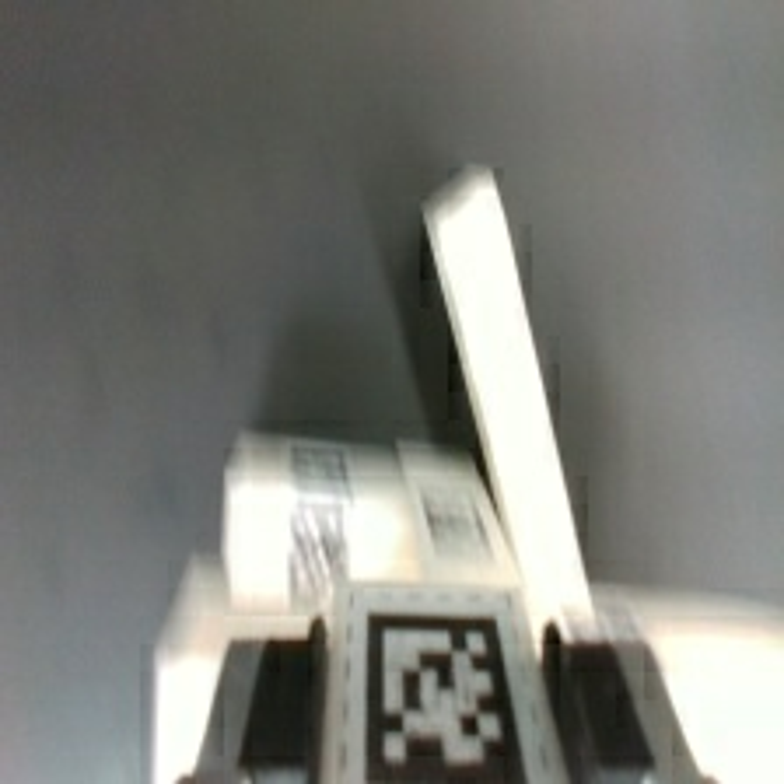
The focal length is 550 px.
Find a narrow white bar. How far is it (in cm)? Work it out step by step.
Location: (467, 225)
Edge pixels: (477, 412), (545, 395)
Size in the image = √((545 − 477)² + (412 − 395)²) = 70 px
Physical size ≈ 2.3 cm
Depth = focal length × physical size / size in the image = 550 × 2.3 / 70 = 18.1 cm
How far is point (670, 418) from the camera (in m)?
0.222
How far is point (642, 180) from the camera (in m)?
0.208
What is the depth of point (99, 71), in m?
0.185
